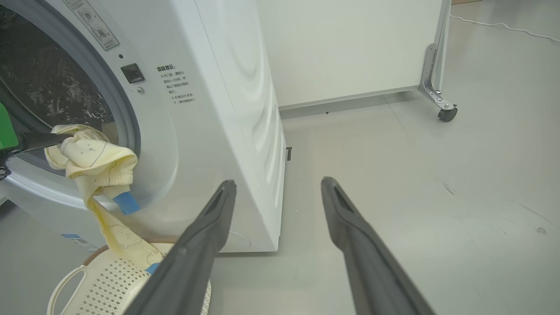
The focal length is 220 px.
**Question:** How far back from the lens is the white partition at pixel <350, 43>? In inches, please. A rough figure will do. Format: JSON
**Answer:** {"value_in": 31}

**Question:** In the actual world, the spot at <292, 249> is how far from the white partition at pixel <350, 43>? In inches, please. A rough figure will do. Format: JSON
**Answer:** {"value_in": 29}

**Question:** The caster at pixel <447, 114> is how far from the camera? In inches, please. A rough figure will do. Format: JSON
**Answer:** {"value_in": 31}

**Question:** How far does the spot at <132, 48> lie from the point of view of this shot? In inches, please. A rough figure will do. Format: JSON
**Answer:** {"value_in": 10}

**Question:** Depth estimate for the spot at <292, 249>, please. In inches, please. A rough figure will do. Format: JSON
**Answer:** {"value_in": 22}

**Question:** distance from camera to the spot at <144, 131>? In inches, please. A rough figure will do. Format: JSON
**Answer:** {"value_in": 13}

**Question:** Please tell me whether the spot at <334, 267> or the spot at <320, 215> is farther from the camera. Format: JSON
**Answer:** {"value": "spot at <320, 215>"}

**Question:** How long would a straight line from the caster at pixel <447, 114> to the spot at <334, 267> be? In inches, please. A rough figure will do. Format: JSON
**Answer:** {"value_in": 28}

